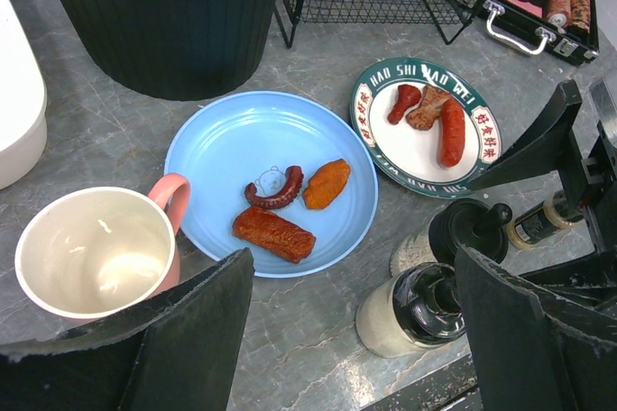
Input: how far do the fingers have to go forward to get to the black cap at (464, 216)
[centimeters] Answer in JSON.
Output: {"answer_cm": 11.3}
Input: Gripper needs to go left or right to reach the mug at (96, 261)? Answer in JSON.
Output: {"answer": "left"}
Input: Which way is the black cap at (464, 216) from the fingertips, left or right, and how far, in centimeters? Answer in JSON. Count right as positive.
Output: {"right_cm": 8.6}
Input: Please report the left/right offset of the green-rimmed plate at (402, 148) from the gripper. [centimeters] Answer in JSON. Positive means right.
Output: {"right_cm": 5.3}
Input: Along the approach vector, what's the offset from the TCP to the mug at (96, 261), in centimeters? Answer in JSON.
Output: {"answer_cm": 7.4}
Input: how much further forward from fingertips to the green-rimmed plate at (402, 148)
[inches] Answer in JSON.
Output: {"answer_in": 10.5}
